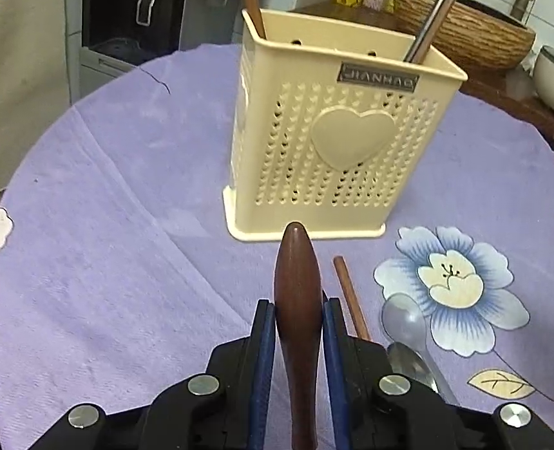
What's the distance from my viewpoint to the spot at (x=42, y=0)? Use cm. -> 70.8
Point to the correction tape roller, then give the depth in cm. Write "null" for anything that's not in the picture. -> null
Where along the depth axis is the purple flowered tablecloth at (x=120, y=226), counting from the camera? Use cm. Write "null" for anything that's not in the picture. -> 28.4
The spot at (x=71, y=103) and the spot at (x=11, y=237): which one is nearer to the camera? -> spot at (x=11, y=237)
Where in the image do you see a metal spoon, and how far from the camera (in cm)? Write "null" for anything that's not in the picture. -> (x=408, y=329), 25.2 centimetres
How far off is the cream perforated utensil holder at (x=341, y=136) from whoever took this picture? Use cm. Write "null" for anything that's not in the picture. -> 24.3
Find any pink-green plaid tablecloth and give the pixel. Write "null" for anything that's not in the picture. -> null
